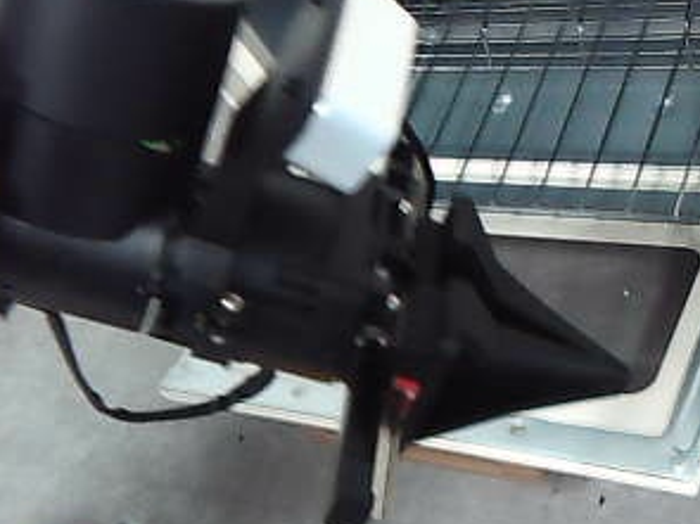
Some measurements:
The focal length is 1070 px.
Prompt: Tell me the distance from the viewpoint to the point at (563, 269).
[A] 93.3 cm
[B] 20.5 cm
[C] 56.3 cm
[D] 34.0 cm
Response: C

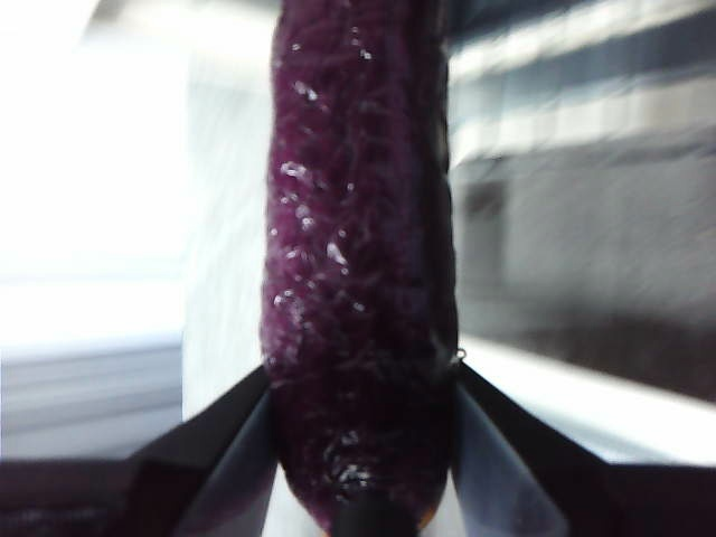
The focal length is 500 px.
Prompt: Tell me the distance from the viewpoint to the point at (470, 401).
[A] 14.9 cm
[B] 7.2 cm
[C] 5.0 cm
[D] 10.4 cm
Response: D

